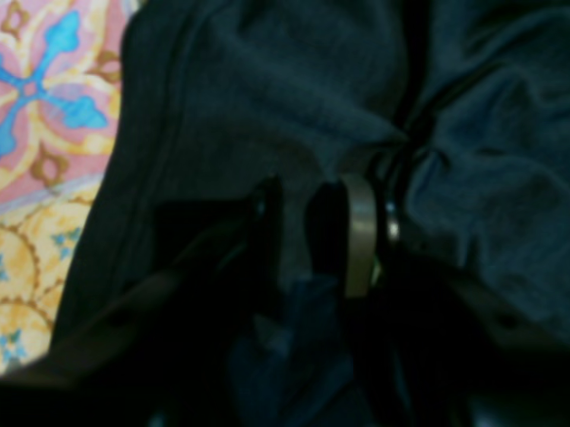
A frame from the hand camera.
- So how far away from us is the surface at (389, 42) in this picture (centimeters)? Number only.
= 11.1
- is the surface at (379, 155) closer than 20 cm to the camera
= yes
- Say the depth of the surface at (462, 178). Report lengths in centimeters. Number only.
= 10.6
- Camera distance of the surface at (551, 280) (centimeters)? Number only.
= 10.4
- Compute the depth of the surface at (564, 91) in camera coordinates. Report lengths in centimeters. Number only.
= 10.5
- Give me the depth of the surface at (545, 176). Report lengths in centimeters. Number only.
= 10.3
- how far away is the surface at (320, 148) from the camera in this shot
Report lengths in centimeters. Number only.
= 11.2
